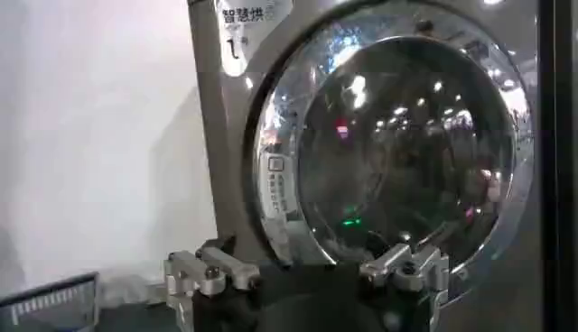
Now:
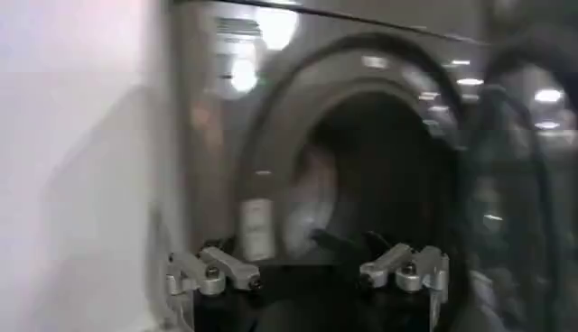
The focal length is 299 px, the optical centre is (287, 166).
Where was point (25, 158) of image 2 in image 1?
[139, 129]
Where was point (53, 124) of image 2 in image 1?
[155, 102]
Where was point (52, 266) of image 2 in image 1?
[159, 210]
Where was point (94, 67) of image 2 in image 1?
[181, 53]
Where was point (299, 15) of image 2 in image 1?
out of view
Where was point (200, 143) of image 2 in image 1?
[215, 111]
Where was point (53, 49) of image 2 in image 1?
[152, 42]
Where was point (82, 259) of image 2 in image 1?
[178, 207]
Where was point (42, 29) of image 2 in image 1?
[145, 28]
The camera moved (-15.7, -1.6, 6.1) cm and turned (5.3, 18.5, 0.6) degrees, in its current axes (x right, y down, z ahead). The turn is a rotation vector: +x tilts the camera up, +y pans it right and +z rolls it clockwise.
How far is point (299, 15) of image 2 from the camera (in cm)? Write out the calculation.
Same point in image 1: out of view, so can't triangulate
Depth ~ 40.3 cm
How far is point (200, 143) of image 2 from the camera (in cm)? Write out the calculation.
Same point in image 1: (215, 111)
Lens distortion: small
Without the rotation = (215, 111) rotated by (-5.3, -18.5, -0.6) degrees = (101, 135)
Shift in x = 101 - 200 = -99 px
Pixels from centre = 101 - 287 = -186 px
Depth = (focal length * move right - pixels from centre * move ahead) / shift = (299 * (-15.7) - (-186) * 6.1) / (-99) = (-4694.3 - (-1134.6)) / (-99) = -3559.7 / (-99) = 36.0 cm
